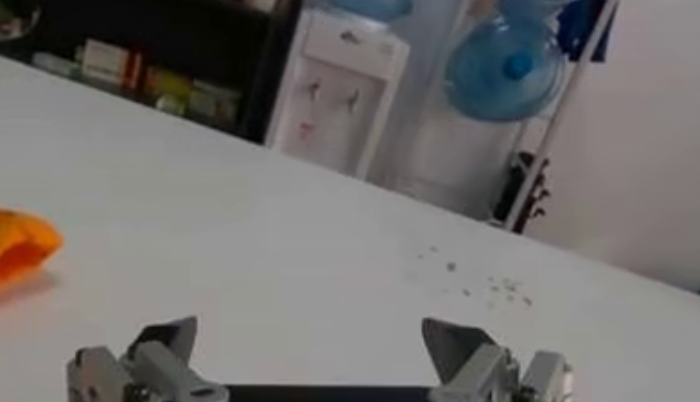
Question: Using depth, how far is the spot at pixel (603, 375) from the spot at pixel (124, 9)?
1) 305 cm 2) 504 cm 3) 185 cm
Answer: 3

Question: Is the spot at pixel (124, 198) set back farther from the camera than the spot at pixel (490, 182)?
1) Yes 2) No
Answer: 2

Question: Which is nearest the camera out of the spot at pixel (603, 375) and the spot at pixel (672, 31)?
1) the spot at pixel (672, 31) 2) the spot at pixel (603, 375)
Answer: 2

